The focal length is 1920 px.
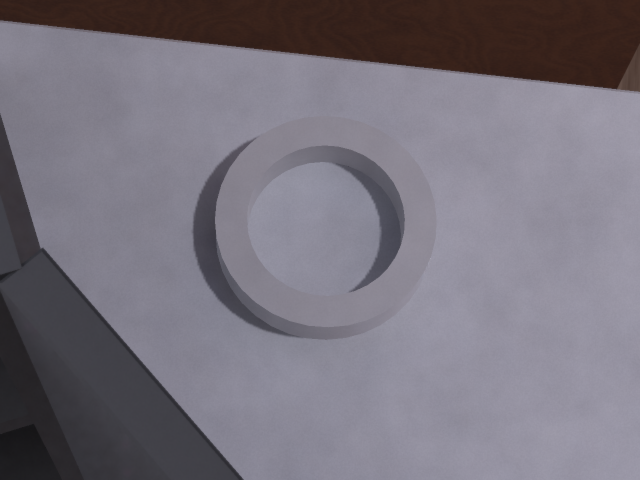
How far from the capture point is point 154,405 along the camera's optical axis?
0.452 metres

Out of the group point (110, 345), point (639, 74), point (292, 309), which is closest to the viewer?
point (110, 345)

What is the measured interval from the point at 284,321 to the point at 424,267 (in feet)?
0.236

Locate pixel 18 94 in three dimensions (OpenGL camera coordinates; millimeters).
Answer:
(-151, 73, -962)

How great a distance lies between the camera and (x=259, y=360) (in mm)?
926

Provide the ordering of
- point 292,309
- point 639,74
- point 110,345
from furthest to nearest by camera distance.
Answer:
point 639,74 > point 292,309 > point 110,345

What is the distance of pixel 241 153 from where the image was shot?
3.056 feet

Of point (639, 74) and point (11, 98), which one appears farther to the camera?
point (639, 74)

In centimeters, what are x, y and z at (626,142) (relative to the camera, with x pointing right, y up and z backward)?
(15.4, 4.9, -96.7)

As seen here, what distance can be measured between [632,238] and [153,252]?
0.777ft

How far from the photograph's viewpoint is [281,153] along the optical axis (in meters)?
0.932

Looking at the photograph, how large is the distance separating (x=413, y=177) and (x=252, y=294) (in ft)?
0.321

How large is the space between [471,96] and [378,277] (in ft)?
0.383

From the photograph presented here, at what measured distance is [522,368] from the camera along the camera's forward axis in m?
0.930

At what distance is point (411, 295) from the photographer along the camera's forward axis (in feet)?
3.053

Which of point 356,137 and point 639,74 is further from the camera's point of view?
point 639,74

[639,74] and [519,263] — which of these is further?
[639,74]

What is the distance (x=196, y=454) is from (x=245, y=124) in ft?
1.720

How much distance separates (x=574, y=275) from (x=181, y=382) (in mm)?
200

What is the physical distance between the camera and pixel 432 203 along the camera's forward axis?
927 millimetres

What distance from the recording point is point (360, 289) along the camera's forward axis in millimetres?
913

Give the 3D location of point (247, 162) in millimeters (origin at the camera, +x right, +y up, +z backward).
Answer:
(-35, 38, -930)

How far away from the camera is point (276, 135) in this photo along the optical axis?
36.80 inches
